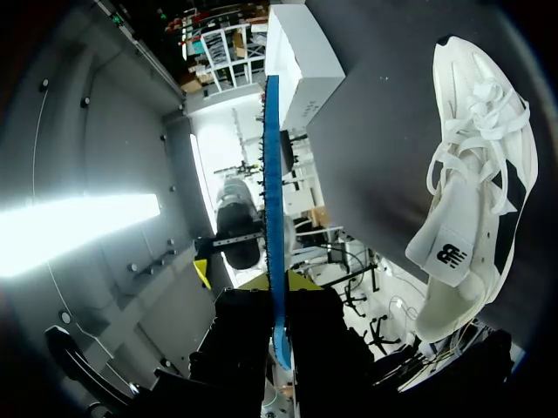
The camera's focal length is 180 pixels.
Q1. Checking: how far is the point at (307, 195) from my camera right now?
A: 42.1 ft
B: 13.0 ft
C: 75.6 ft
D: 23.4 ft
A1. B

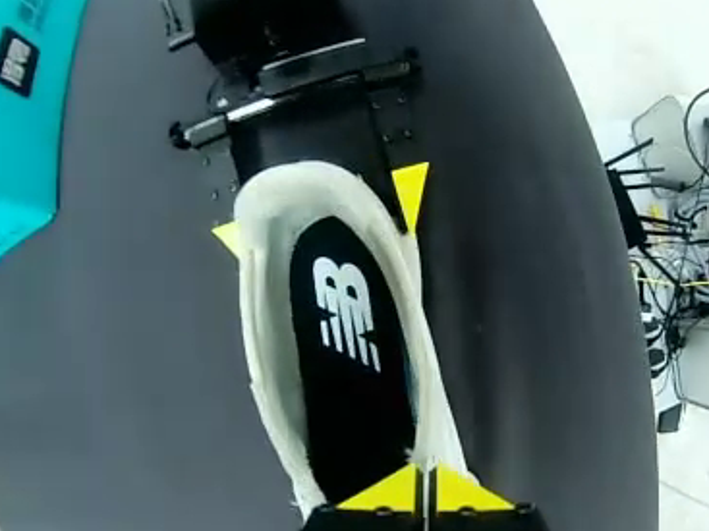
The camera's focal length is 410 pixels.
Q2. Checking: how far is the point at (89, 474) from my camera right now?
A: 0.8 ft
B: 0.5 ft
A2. A

